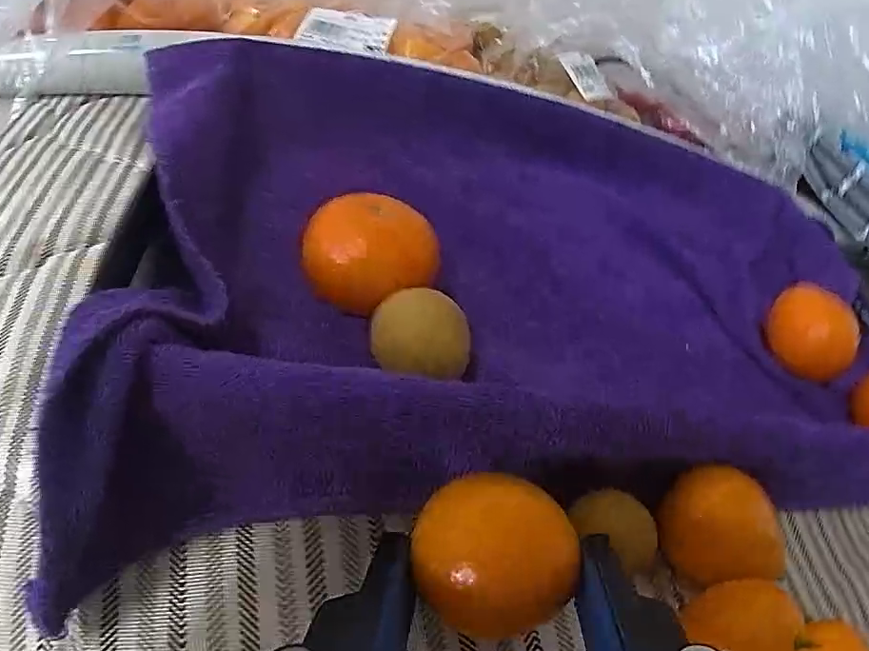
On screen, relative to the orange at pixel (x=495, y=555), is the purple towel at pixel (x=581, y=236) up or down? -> up
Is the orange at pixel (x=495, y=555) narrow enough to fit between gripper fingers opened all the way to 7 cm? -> yes
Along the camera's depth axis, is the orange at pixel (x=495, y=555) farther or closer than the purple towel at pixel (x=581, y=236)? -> closer
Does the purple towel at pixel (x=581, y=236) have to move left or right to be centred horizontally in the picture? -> left
